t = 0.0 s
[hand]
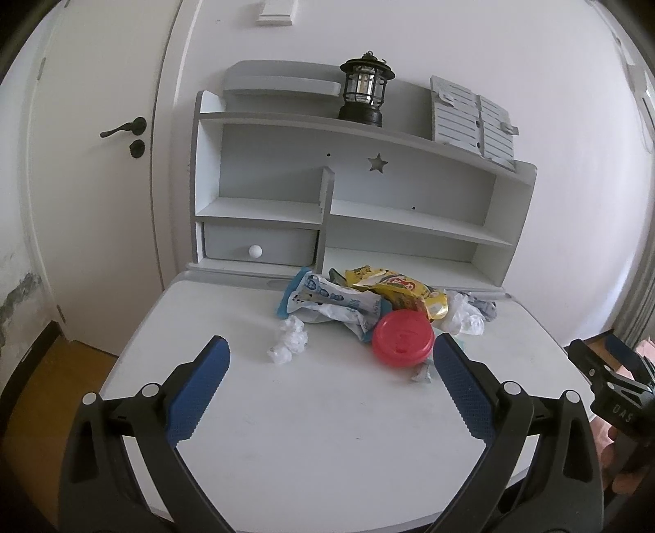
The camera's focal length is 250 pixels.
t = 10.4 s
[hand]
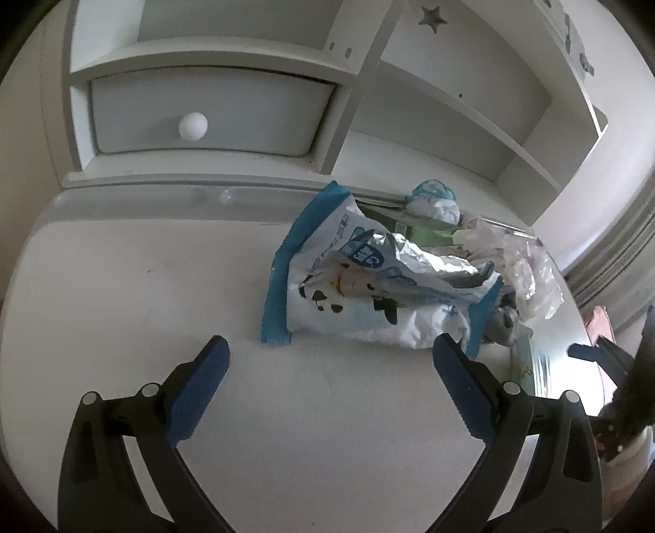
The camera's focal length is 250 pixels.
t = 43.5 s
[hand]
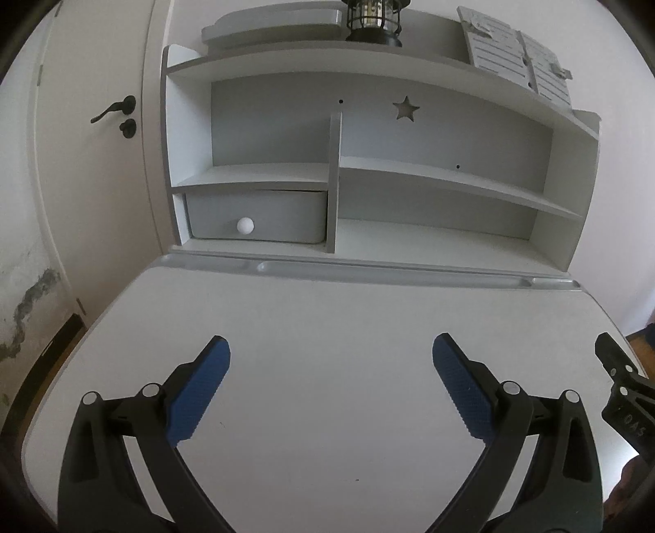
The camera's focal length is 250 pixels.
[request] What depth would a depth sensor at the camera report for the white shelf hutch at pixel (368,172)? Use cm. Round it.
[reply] 31 cm.
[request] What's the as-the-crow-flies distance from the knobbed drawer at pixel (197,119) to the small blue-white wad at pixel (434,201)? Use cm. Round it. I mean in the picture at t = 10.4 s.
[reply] 22 cm.
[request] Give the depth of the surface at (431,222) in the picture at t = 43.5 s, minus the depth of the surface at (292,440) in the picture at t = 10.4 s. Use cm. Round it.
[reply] 38 cm.
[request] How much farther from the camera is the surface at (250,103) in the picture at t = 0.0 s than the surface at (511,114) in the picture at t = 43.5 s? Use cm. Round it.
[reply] 12 cm.
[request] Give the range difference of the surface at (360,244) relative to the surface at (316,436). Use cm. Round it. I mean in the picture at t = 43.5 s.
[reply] 25 cm.
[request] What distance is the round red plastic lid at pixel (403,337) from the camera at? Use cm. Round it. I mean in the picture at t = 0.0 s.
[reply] 30 cm.
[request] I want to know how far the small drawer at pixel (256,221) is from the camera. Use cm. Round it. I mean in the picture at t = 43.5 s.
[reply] 36 cm.
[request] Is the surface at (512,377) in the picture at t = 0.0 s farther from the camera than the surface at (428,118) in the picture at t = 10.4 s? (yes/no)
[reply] No.
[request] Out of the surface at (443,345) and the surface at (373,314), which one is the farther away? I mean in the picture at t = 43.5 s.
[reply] The surface at (373,314).
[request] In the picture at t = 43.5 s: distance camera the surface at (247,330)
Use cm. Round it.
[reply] 23 cm.
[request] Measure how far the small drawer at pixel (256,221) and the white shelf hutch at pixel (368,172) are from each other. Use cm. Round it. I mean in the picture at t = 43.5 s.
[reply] 18 cm.
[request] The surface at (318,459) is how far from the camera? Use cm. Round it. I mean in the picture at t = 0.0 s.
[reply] 19 cm.
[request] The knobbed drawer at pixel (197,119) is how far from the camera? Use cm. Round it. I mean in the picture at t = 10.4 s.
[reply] 16 cm.
